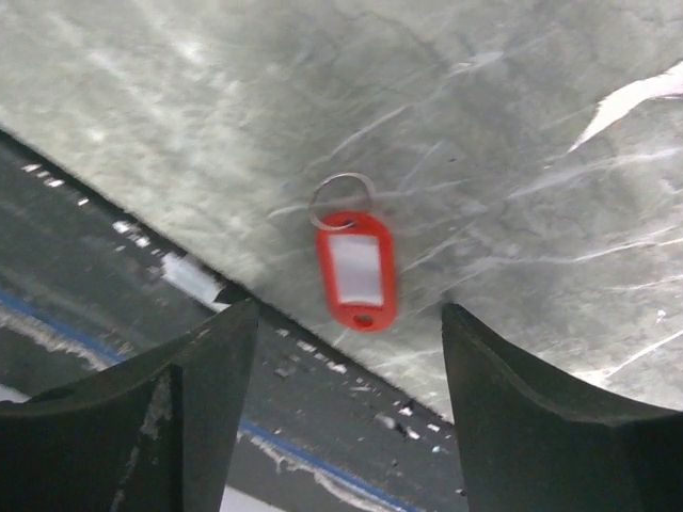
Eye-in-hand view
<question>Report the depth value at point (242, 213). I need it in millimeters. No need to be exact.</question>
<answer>135 mm.</answer>
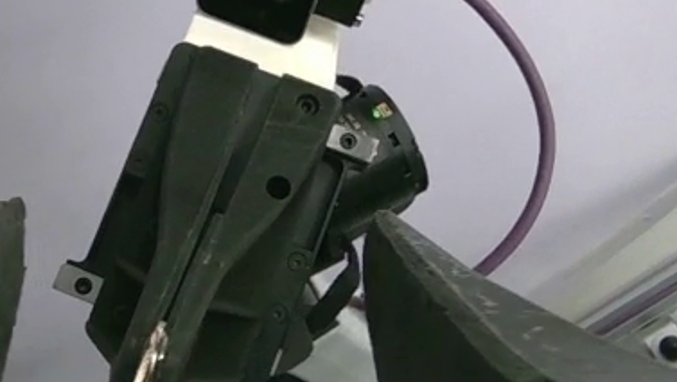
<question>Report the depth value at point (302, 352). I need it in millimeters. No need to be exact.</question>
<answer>393 mm.</answer>
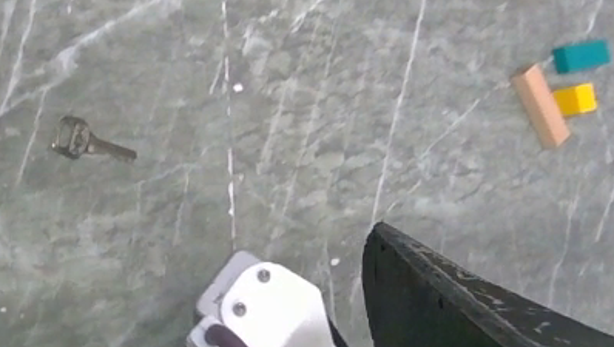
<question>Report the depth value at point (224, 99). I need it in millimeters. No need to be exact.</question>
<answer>447 mm.</answer>
